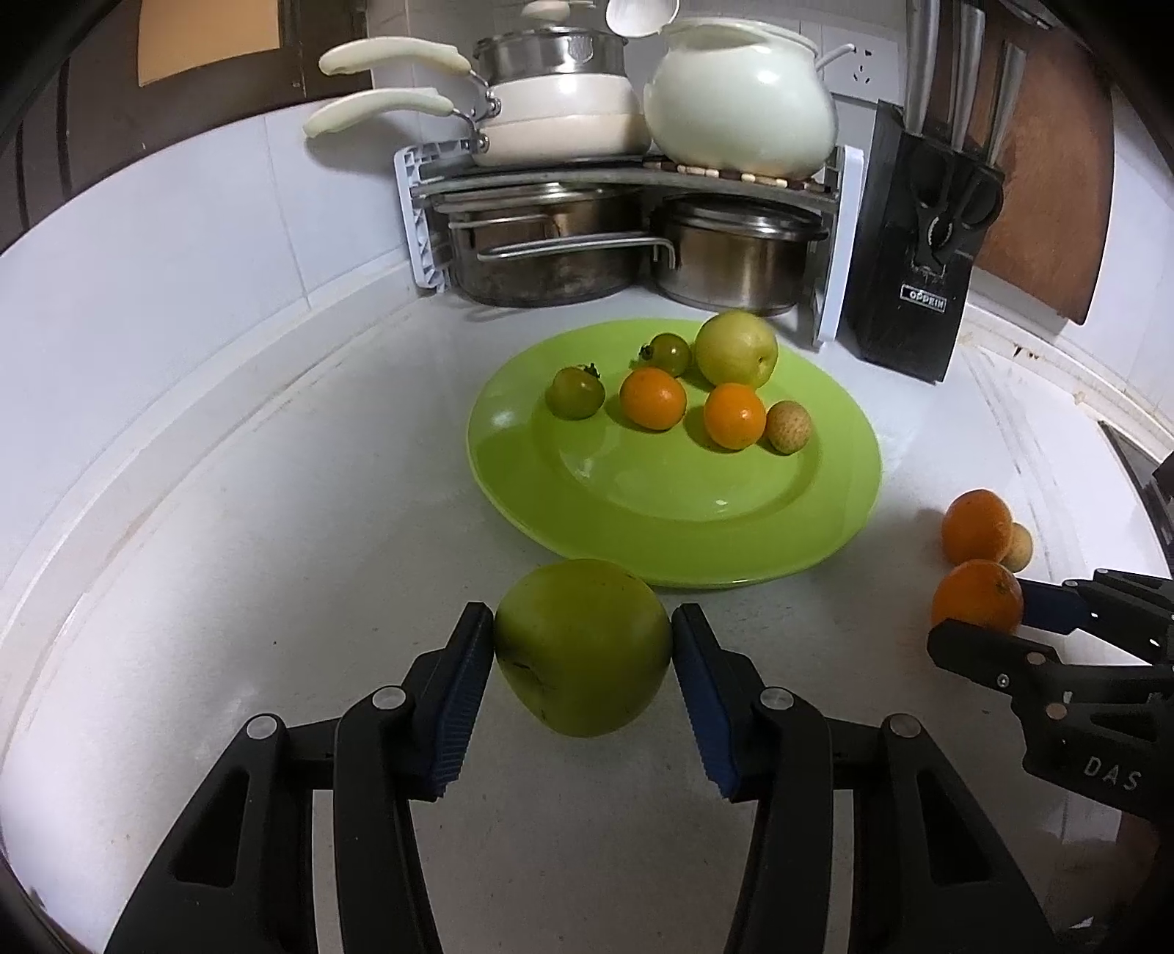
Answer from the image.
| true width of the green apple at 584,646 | 1.8 inches |
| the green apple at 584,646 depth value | 3.9 inches |
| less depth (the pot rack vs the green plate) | the green plate |
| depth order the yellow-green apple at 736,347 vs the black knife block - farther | the black knife block |
